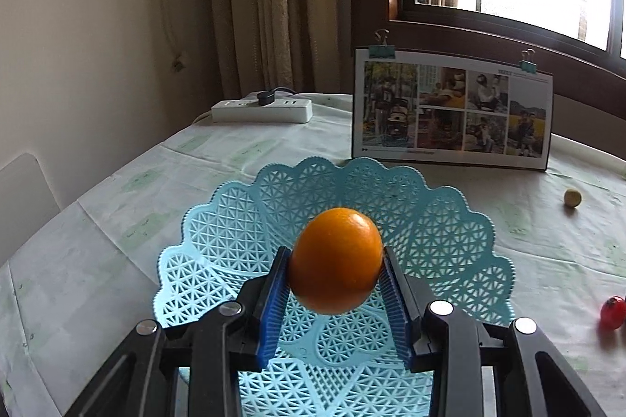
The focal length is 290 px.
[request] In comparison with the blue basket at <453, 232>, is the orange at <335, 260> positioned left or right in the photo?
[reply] left
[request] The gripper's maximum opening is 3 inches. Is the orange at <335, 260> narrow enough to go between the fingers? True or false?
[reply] true
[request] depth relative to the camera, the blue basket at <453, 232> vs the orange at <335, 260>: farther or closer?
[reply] farther
